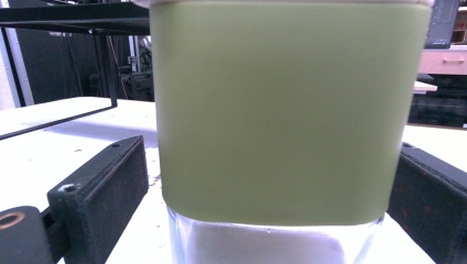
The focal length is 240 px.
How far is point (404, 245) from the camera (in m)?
0.144
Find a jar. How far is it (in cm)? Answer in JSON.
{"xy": [286, 110], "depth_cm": 4.1}
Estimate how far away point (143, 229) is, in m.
0.155
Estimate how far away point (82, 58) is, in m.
1.778
